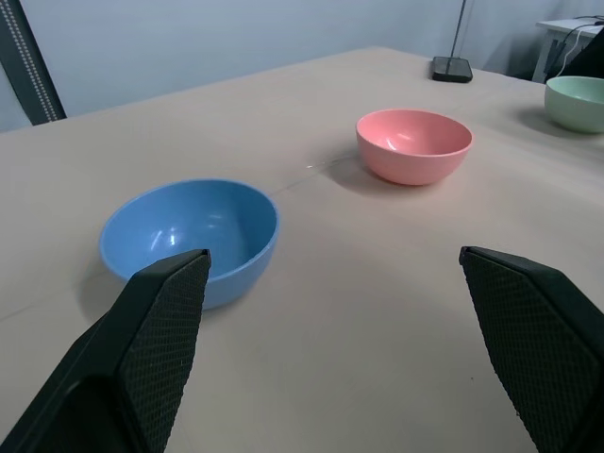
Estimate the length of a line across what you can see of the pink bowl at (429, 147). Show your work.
Physical span ~ 12.2 cm
Endpoints: (360, 147), (469, 147)
Apparent span = 469 - 360 = 109 px
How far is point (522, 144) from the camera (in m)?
0.52
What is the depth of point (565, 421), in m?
0.06
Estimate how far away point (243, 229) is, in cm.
33.0
